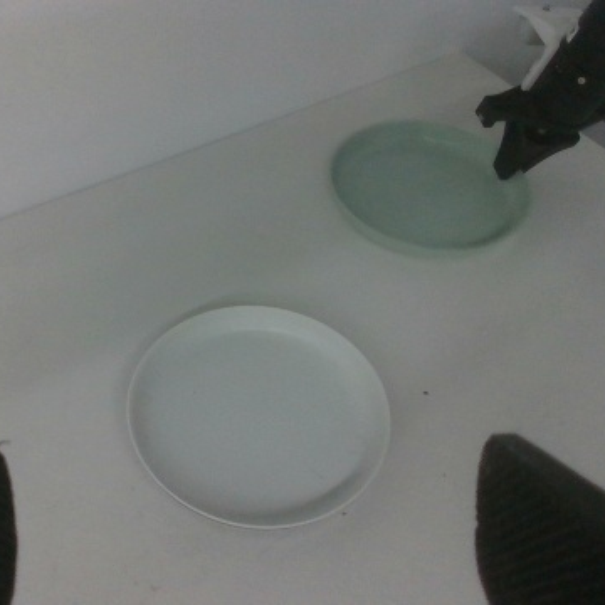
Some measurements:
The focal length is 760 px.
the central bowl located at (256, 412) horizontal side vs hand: Right
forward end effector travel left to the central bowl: 390 mm
